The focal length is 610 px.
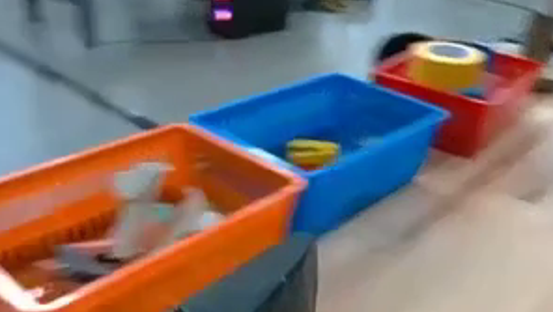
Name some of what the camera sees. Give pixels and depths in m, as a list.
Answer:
- yellow roll (451, 64): 0.489 m

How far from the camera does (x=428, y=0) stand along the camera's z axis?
4.626 meters

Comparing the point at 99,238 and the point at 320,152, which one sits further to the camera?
the point at 320,152

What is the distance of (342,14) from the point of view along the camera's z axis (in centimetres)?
437.3

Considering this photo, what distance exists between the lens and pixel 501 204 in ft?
1.411

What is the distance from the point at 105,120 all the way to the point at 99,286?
2.486 m

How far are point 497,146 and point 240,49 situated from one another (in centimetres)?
315.6

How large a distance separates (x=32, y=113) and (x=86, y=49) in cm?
85.9

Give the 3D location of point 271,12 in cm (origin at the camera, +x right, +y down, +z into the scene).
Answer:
(-1.0, -89.3, 386.2)

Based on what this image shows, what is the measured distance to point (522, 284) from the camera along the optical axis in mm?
346

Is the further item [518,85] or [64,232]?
[518,85]

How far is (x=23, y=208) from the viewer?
352mm

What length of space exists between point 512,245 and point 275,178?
16.6 cm

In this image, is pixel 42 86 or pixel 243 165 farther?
pixel 42 86

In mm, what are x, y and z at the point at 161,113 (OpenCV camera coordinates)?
(-470, -182, 2745)

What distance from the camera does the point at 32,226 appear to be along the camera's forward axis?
0.357 meters

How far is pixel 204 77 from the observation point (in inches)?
124.59

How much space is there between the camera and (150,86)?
301.2cm
